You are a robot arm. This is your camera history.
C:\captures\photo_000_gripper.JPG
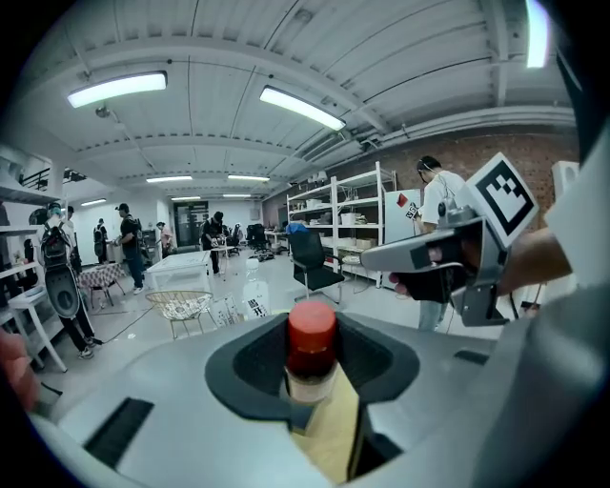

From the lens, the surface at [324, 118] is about 1.62 meters away.
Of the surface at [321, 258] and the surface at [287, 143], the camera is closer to the surface at [321, 258].
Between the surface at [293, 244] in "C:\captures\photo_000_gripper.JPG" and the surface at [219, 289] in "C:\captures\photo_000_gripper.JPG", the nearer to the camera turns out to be the surface at [293, 244] in "C:\captures\photo_000_gripper.JPG".
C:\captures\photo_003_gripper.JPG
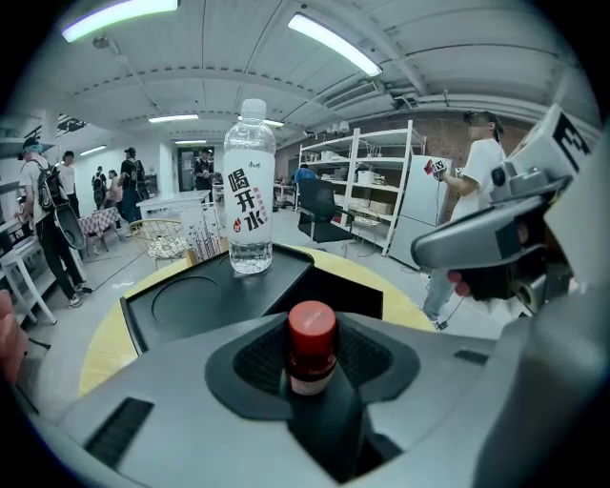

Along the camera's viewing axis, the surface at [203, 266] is 0.19 meters out.
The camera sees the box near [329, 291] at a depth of 0.22 meters.
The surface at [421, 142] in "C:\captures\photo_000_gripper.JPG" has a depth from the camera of 1.83 meters.
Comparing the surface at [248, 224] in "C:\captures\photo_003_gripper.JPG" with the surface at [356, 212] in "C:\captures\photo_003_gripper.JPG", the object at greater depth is the surface at [356, 212] in "C:\captures\photo_003_gripper.JPG".
